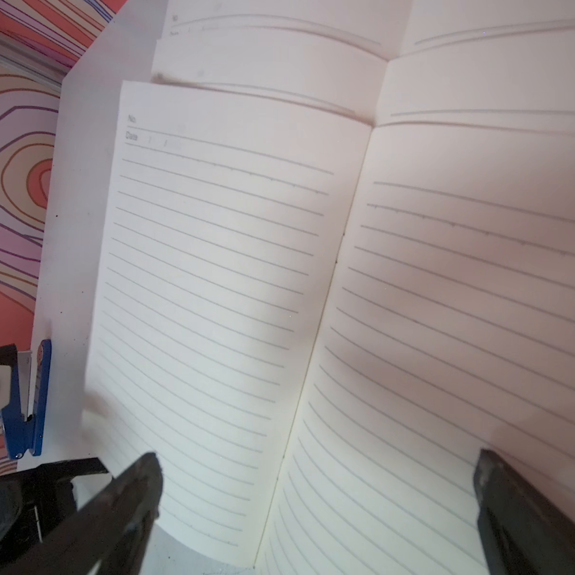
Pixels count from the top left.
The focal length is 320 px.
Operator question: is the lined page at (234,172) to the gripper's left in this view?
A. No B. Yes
B
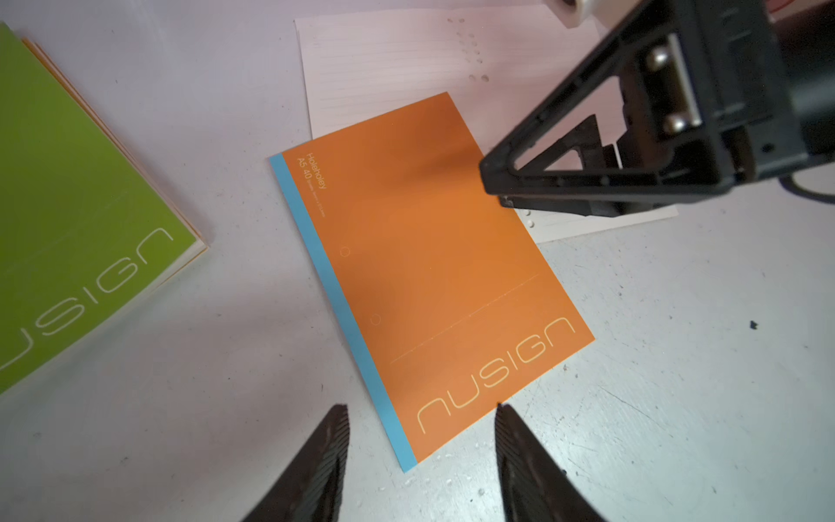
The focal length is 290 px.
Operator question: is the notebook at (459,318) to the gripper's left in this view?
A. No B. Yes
A
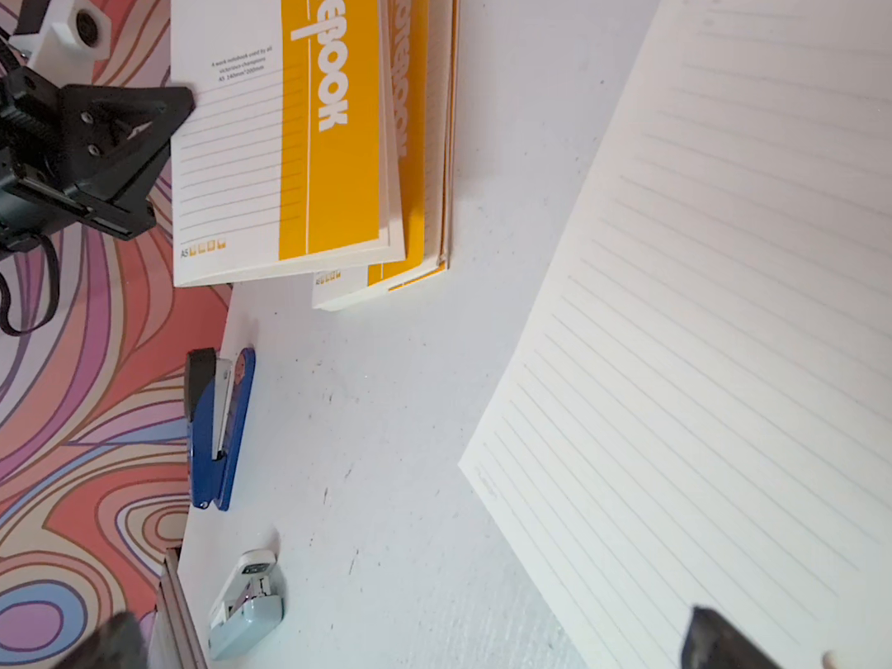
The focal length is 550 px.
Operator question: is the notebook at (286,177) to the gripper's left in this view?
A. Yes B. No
A
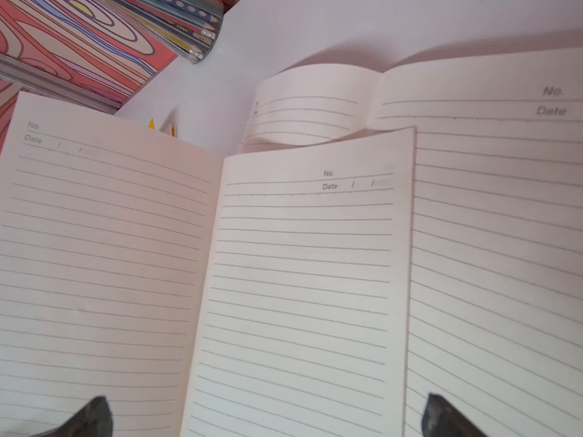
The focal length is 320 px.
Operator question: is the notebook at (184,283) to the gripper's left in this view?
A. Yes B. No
A
